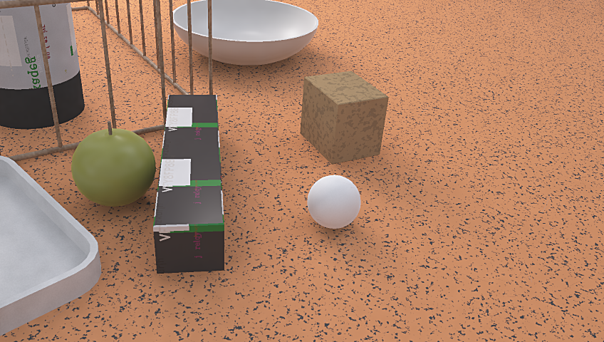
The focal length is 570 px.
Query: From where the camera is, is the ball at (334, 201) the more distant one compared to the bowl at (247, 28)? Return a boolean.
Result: false
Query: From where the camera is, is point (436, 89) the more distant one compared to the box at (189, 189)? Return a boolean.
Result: true
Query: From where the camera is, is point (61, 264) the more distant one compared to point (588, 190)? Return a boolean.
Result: false
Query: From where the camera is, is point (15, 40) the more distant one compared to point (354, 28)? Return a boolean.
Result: false
